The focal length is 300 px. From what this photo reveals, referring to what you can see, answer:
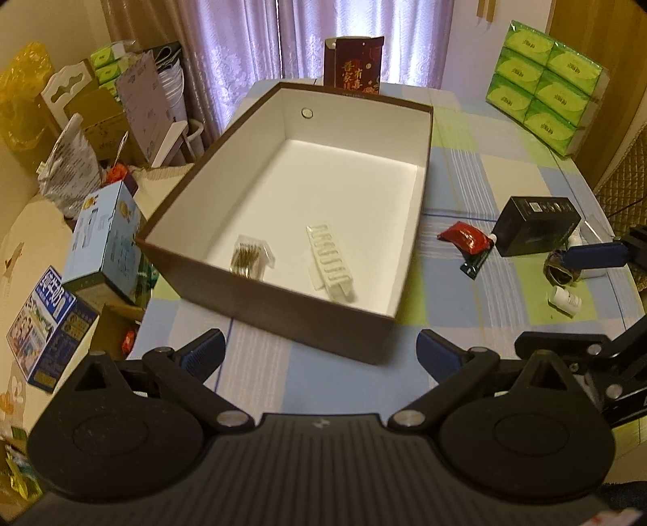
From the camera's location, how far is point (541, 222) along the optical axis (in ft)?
1.03

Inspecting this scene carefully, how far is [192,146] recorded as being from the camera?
1455 millimetres

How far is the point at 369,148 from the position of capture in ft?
1.56

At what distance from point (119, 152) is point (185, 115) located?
0.68 m

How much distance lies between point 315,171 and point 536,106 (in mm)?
560

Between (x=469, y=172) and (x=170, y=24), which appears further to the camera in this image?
(x=170, y=24)

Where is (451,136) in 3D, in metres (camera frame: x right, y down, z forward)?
(0.259, -0.245, 0.532)

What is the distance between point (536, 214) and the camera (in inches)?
12.39

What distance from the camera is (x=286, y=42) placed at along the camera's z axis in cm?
122.2

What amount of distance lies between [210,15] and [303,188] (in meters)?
1.40

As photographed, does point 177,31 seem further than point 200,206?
Yes

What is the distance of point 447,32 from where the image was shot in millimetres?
1070

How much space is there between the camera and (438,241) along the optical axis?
390mm

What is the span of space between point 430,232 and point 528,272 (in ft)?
0.52

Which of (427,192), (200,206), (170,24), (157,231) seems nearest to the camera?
(157,231)

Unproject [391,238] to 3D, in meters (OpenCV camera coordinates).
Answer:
(0.091, -0.027, 0.389)

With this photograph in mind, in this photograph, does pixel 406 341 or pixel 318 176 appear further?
pixel 318 176

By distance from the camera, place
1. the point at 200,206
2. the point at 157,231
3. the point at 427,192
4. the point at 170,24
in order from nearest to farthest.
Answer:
the point at 157,231 → the point at 200,206 → the point at 427,192 → the point at 170,24

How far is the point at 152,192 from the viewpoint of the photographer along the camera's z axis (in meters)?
0.86

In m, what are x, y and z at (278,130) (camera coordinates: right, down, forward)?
(-0.073, -0.217, 0.477)

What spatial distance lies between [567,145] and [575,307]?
1.378 ft

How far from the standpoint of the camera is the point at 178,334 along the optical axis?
317mm

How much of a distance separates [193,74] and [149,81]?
0.41 meters
